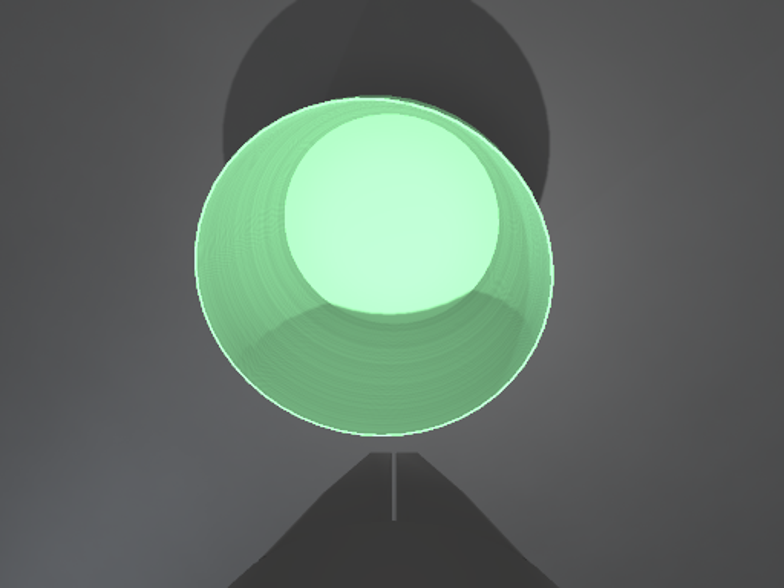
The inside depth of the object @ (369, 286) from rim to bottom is 4.5 inches.
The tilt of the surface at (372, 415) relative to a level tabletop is 89 degrees.
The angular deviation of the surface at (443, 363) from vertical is 7 degrees.
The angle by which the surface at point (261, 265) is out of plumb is 10 degrees.
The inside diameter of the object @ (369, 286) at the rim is 7.0 inches.
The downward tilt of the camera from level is 67 degrees.
